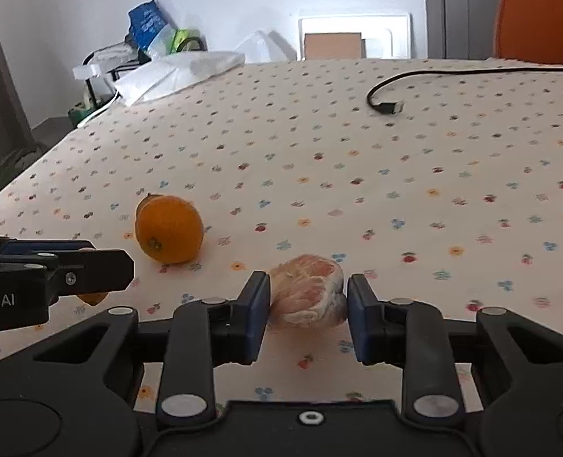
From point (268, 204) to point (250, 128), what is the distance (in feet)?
0.40

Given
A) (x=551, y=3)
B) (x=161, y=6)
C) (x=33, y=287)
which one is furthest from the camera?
(x=161, y=6)

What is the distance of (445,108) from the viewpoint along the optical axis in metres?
0.35

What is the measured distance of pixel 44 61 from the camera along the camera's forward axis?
7.402 ft

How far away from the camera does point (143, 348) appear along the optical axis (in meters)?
0.09

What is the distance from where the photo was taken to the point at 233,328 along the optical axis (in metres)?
0.10

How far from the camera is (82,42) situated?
2.08m

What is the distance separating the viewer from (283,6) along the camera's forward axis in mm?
1636

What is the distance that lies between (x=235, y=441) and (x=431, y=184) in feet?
0.80

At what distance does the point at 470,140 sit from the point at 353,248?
14.6 centimetres

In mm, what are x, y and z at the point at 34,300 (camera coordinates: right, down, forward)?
(-79, 25, 120)

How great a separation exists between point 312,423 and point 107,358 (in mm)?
39

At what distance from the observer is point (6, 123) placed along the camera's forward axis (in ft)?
7.51

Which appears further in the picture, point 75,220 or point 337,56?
point 337,56

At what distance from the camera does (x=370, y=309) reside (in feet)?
0.34

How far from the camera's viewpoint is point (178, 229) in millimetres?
231

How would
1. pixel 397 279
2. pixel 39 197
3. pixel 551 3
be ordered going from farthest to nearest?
1. pixel 551 3
2. pixel 39 197
3. pixel 397 279

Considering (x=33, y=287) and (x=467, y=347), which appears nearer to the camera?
(x=467, y=347)

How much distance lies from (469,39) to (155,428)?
174.1cm

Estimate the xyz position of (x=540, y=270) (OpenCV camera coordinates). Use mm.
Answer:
(133, 25, 193)

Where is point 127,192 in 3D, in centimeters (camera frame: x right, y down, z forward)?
(-12.2, -2.6, 32.4)

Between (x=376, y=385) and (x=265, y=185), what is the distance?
0.17 m

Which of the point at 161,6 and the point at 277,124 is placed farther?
the point at 161,6
